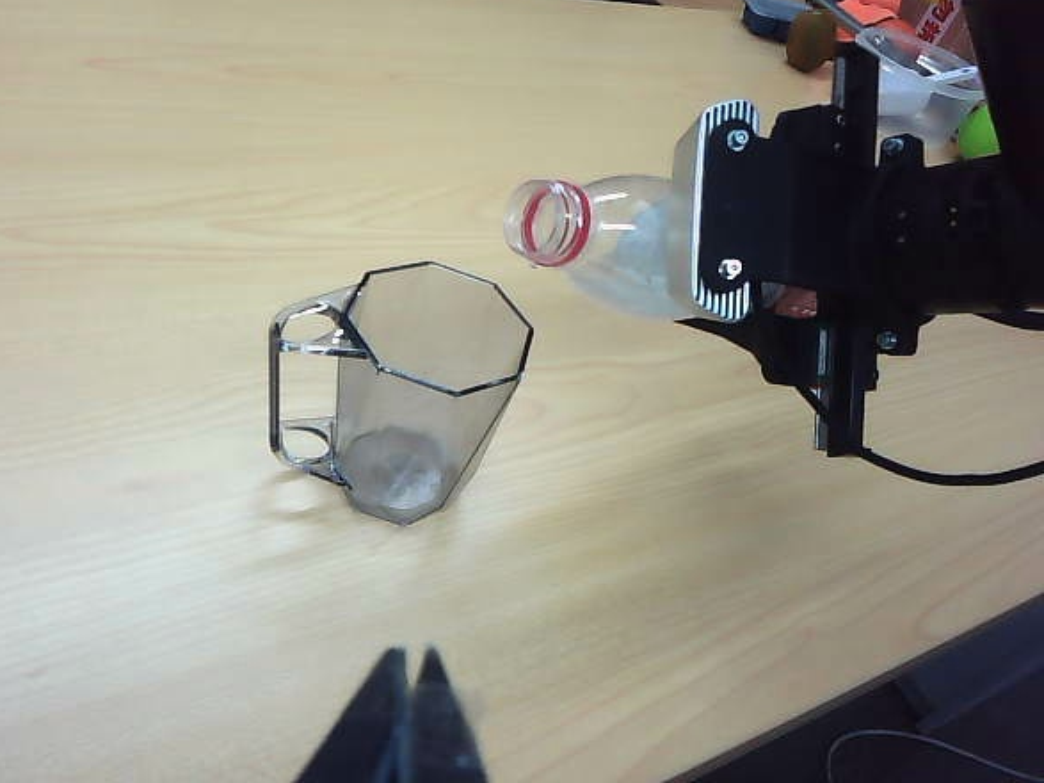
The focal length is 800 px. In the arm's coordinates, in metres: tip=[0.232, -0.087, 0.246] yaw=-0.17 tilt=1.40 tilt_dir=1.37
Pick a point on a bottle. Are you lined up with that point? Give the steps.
Bottle: at (610, 232)
Where the gripper would land if it went straight down: below the image
Offset right in the image ≈ 0.066 m
Offset up in the image ≈ 0.221 m
Image right, in the arm's axes = (cos(yaw), sin(yaw)) = (cos(-0.17), sin(-0.17)) = (0.986, -0.169)
Image up, in the arm's axes = (-sin(yaw), cos(yaw)) = (0.169, 0.986)
Move = offset right * image right + offset up * image up = 0.066 * (0.986, -0.169) + 0.221 * (0.169, 0.986) = (0.102, 0.207) m
New position = tip + move = (0.232, -0.087) + (0.102, 0.207) = (0.334, 0.120) m
Distance to move = sqrt(0.102^2 + 0.207^2) = 0.231 m
Lined up (within 0.02 m)? 0.231 >= 0.02, so no
